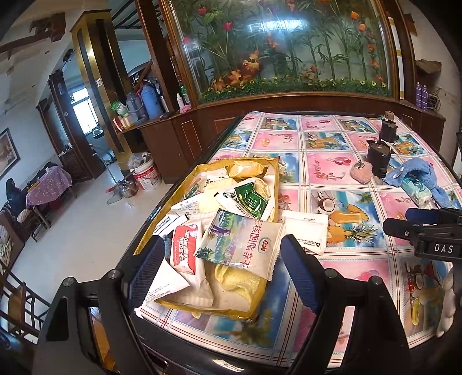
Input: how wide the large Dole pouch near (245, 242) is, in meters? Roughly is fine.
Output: 0.08
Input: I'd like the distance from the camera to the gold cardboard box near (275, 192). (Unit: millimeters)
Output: 259
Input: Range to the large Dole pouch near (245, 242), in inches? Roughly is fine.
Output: 7
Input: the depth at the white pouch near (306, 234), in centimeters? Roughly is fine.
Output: 23
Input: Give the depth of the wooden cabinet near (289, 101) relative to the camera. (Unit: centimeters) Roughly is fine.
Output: 119
